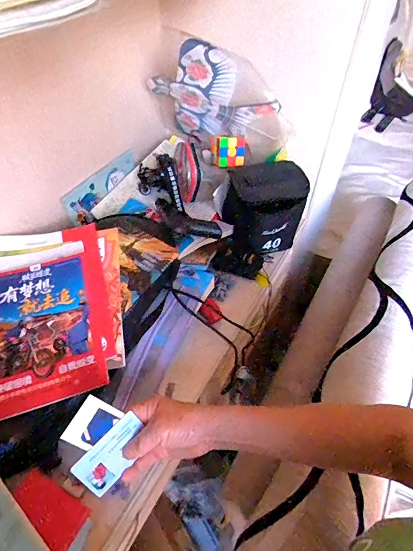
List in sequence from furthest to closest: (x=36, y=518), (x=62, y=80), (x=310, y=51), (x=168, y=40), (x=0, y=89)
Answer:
(x=168, y=40) → (x=310, y=51) → (x=62, y=80) → (x=0, y=89) → (x=36, y=518)

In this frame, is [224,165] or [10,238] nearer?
[10,238]

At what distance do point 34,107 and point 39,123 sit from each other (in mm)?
24

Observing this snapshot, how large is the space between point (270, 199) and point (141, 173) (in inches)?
11.23

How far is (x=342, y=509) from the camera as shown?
1.455ft

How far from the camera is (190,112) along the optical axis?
765 millimetres

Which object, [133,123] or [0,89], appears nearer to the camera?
[0,89]

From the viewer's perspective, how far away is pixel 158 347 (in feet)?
1.863

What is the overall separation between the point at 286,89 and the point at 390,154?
5.091 ft

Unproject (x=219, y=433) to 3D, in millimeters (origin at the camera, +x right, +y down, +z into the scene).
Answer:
(15, 179, 402)

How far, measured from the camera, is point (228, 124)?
756mm

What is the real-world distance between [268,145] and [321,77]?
0.503ft

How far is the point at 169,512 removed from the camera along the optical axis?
40.75 inches

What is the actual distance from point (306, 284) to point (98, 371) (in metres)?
0.487

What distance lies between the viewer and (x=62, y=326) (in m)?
0.526

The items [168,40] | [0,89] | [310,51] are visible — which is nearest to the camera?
[0,89]

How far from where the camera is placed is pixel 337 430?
38.1 centimetres

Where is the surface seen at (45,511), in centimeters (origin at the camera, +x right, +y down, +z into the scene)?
(-21.5, 31.5, 47.3)

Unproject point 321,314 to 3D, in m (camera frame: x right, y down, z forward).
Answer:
(0.236, 0.079, 0.727)

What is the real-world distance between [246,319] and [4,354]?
1.394 feet

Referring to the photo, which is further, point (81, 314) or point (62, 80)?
point (62, 80)

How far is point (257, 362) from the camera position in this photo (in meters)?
0.749

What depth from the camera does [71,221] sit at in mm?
697
